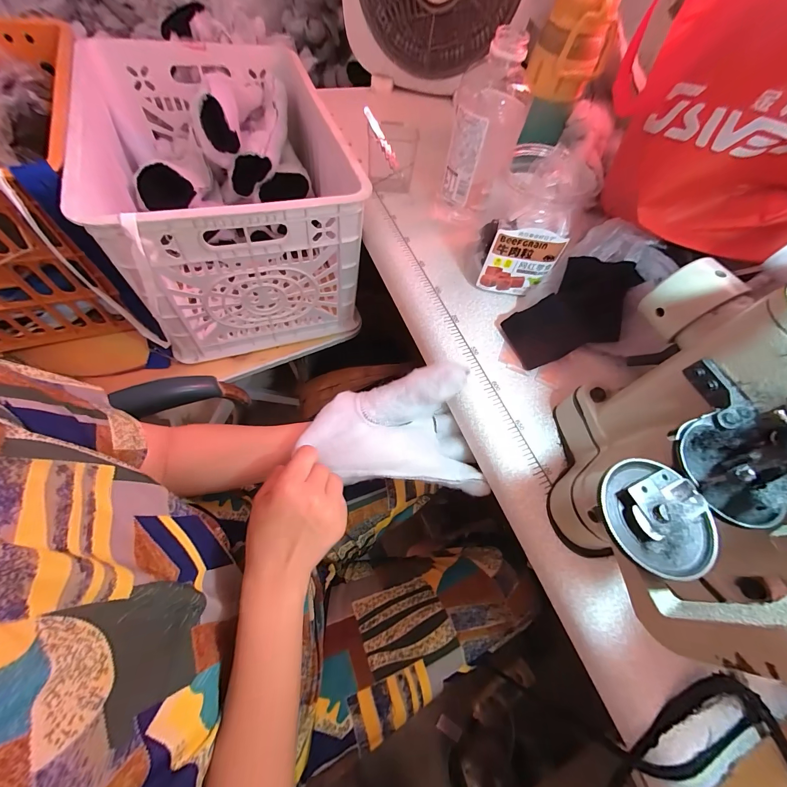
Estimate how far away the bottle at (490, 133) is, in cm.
42.9
